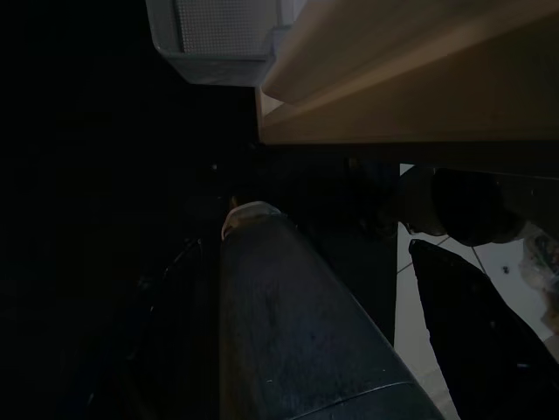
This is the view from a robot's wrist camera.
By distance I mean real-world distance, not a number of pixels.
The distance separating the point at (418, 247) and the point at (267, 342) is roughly 6.0 cm.
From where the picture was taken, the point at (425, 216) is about 44.4 cm away.
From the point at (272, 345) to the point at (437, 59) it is 10.5 cm.
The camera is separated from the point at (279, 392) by 10.6 cm.
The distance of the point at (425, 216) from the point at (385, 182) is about 20.5 cm.
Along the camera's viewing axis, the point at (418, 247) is 10.7 cm out.
